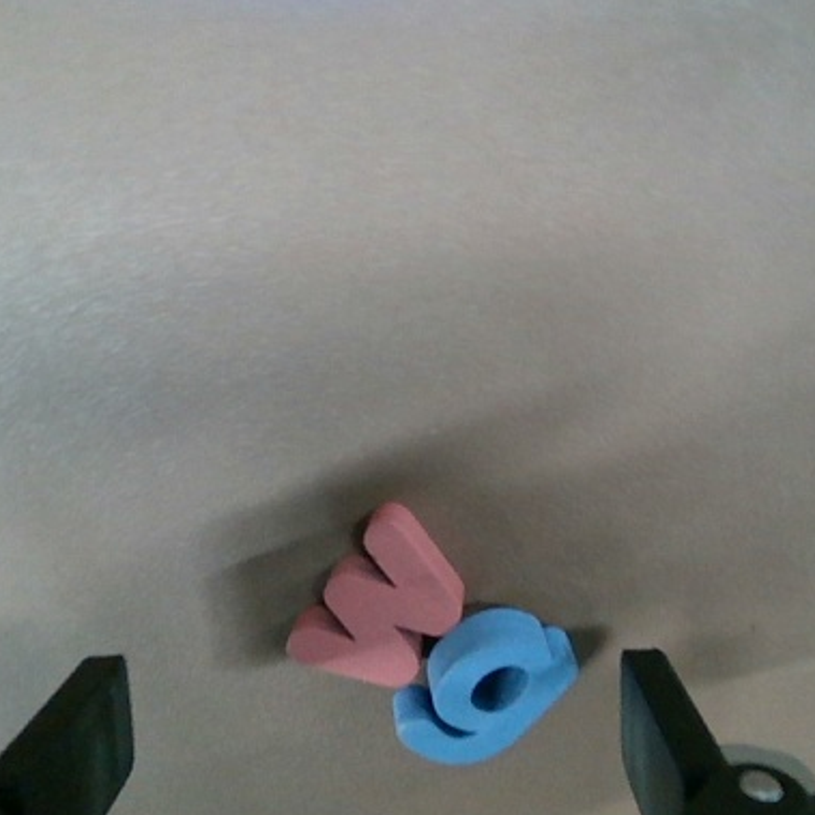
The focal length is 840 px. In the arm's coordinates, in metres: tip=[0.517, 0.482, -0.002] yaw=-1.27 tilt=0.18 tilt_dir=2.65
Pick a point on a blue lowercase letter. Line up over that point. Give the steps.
Blue lowercase letter: pixel (482, 691)
Going straight down, the gripper lands at: (378, 663)
Error right in the image ≈ 0.020 m
Error up in the image ≈ -0.002 m
Image right, in the arm's axes = (cos(yaw), sin(yaw)) = (cos(-1.27), sin(-1.27)) = (0.296, -0.955)
Image up, in the arm's axes = (-sin(yaw), cos(yaw)) = (0.955, 0.296)
Move = error right · image right + error up · image up = 0.020 · (0.296, -0.955) + (-0.002) · (0.955, 0.296) = (0.004, -0.020) m
Goal = tip + move = (0.517, 0.482) + (0.004, -0.020) = (0.521, 0.462) m
Length of the move = √(0.004² + (-0.020)²) = 0.02040 m
Lined up to begin with (within 0.02 m)? 0.02040 ≥ 0.02, so no
